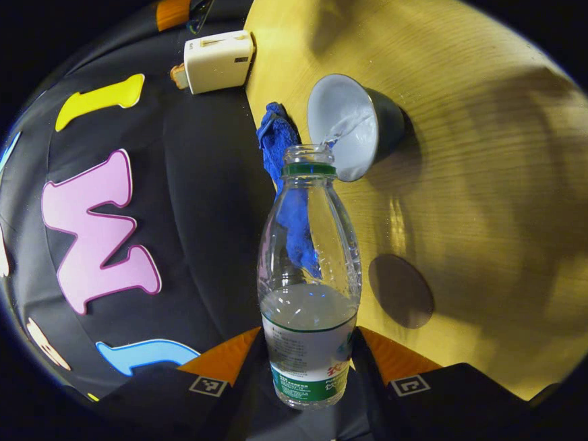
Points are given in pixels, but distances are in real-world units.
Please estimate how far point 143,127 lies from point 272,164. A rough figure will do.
14 in
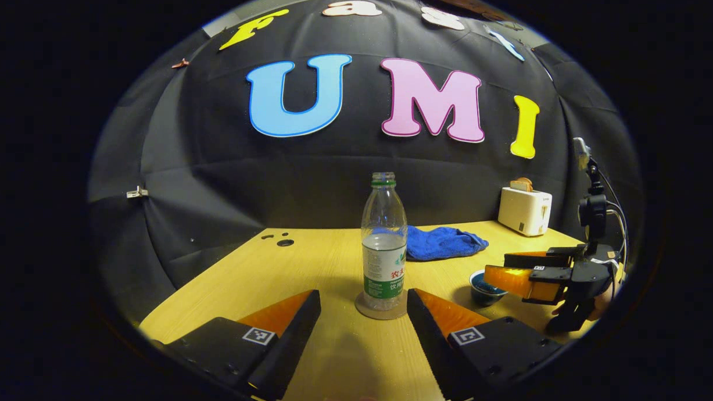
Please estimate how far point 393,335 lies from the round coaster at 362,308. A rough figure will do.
3 in
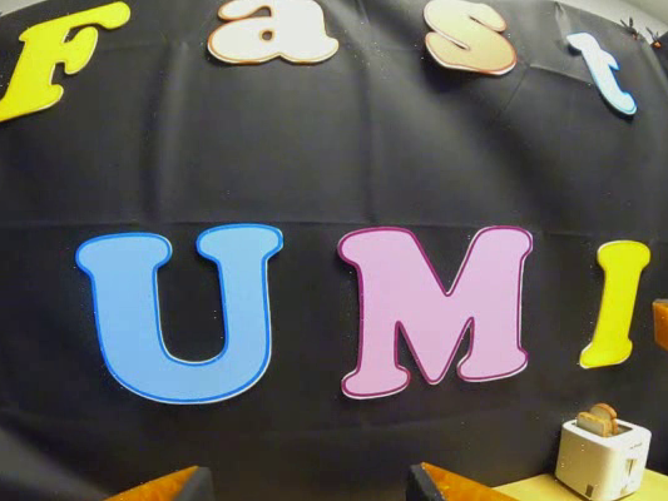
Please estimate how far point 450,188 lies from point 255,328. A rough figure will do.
16 in
